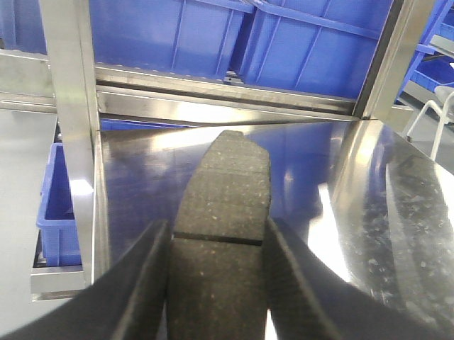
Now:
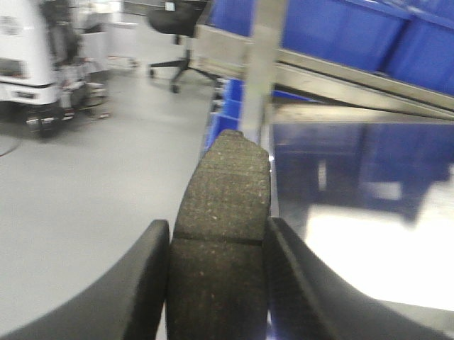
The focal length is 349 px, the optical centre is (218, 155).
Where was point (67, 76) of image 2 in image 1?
out of view
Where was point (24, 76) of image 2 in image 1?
out of view
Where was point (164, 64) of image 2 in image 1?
out of view
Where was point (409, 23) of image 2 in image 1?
[254, 18]
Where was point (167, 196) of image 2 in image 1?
[17, 247]
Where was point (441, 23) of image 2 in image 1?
[285, 16]
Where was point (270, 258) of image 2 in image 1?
on the gripper
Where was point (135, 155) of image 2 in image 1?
out of view
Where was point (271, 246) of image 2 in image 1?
on the gripper
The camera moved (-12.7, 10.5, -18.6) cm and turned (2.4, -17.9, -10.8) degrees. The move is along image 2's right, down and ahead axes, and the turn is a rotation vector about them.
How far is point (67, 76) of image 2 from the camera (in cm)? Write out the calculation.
In image 1: out of view, so can't triangulate
Depth by eye ≈ 204.9 cm
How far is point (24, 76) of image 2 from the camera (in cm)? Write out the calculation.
In image 1: out of view, so can't triangulate
Depth by eye ≈ 181.3 cm
